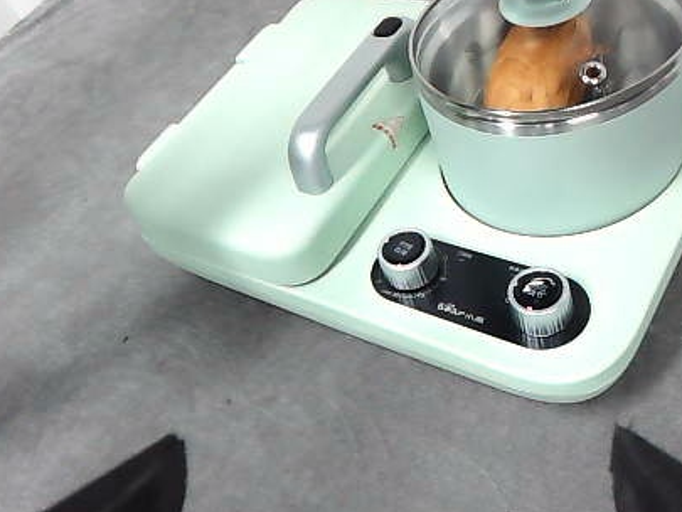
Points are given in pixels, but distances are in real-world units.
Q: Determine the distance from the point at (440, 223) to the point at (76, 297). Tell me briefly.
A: That's roughly 307 mm.
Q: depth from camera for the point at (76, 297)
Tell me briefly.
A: Close to 612 mm.
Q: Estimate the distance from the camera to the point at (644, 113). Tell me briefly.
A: About 377 mm from the camera.
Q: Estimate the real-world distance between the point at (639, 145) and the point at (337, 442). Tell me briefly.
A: My estimate is 242 mm.
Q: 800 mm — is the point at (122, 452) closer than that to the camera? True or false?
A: True
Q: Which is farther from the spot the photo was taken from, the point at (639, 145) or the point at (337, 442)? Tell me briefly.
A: The point at (337, 442) is further.
